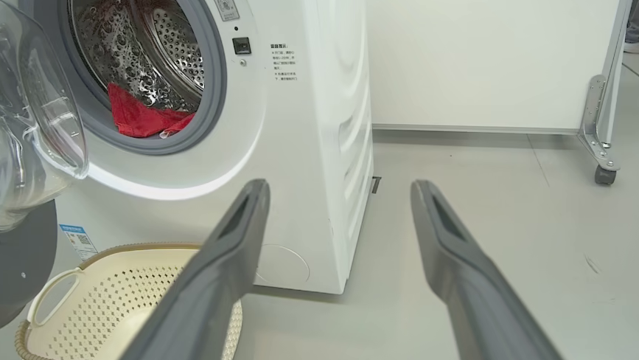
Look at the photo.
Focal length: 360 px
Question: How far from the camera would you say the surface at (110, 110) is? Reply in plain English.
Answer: Maybe 64.3 centimetres.

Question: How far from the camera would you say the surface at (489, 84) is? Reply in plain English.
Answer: Somewhere near 96.4 centimetres.

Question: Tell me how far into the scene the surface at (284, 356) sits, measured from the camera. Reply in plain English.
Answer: Its depth is about 59.1 centimetres.

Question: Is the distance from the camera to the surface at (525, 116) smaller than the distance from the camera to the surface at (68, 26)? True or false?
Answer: false

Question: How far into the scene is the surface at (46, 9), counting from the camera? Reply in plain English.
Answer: It's roughly 53.7 centimetres from the lens.

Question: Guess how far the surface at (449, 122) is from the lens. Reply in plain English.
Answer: I'd say 104.5 centimetres.

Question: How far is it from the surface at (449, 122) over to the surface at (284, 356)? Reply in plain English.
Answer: Best guess: 77.3 centimetres.

